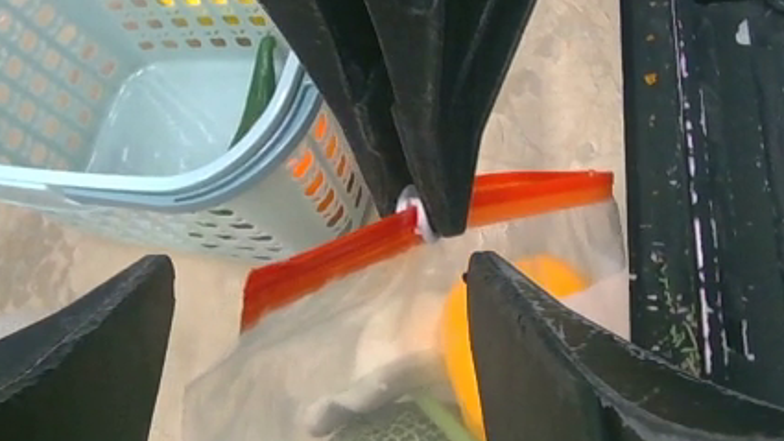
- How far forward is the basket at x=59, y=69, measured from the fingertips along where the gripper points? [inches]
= 12.6
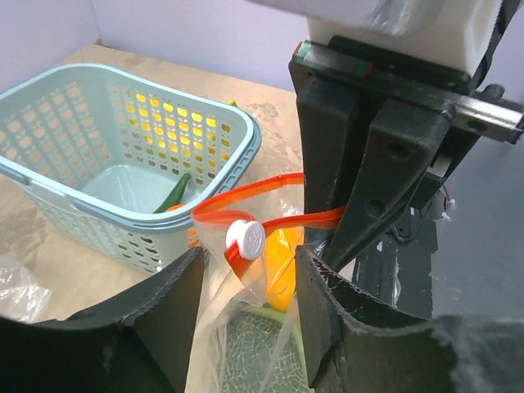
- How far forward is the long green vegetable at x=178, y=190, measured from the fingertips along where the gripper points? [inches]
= 9.9
